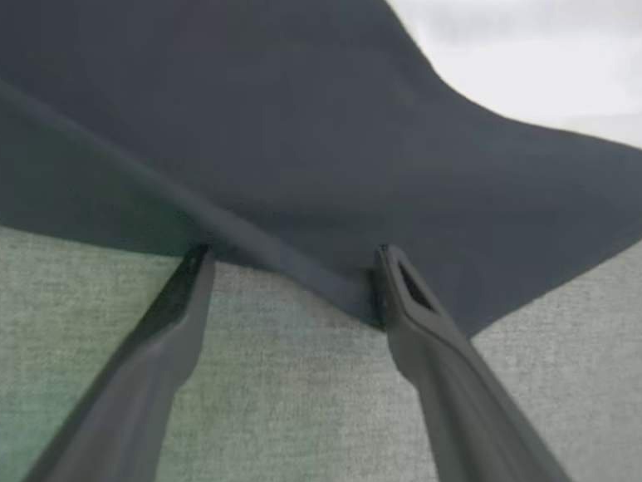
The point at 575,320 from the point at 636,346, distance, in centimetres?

About 3.5 centimetres apart.

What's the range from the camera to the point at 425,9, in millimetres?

It's roughly 127 millimetres from the lens.

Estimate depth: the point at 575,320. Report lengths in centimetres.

It's about 15.5 centimetres away.

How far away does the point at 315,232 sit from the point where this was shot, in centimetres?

11.2 centimetres from the camera.

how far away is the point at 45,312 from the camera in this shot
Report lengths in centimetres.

The point at 45,312 sits about 9.5 centimetres away.

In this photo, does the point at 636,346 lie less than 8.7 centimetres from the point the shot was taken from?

No.

